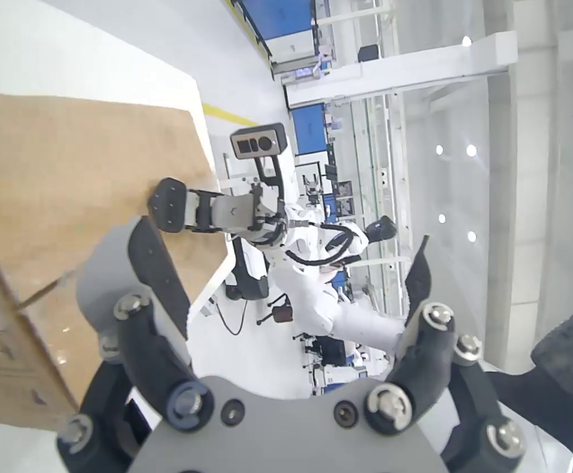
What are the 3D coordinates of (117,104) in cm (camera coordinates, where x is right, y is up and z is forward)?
(-16.3, 12.6, 24.6)

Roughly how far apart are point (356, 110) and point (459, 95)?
223.2 cm

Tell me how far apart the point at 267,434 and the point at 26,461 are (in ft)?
1.322

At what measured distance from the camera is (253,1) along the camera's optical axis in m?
3.331

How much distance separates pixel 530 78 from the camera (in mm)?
3599

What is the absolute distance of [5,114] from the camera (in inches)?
5.91

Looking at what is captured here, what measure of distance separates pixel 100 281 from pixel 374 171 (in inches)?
279.45

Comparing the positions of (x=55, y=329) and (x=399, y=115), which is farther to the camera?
(x=399, y=115)

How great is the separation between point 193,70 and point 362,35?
15.640ft

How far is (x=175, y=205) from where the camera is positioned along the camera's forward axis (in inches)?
11.38

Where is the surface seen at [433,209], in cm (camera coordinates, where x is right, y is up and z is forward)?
(352.1, 64.6, 636.1)

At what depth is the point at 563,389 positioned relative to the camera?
1.203 ft

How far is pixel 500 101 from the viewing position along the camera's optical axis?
4212mm

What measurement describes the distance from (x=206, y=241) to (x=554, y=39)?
571.7 cm

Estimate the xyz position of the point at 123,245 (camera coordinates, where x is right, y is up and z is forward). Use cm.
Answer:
(-5.6, -0.3, 9.1)

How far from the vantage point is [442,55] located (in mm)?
4425

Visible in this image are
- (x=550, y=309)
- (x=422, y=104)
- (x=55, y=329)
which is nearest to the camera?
(x=55, y=329)

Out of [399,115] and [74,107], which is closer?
[74,107]

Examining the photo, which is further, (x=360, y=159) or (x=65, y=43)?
(x=360, y=159)

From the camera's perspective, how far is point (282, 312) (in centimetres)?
306.0

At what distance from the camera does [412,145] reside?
6068mm

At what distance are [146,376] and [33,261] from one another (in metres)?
0.142

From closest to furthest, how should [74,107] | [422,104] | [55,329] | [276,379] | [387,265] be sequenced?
[55,329], [74,107], [276,379], [422,104], [387,265]
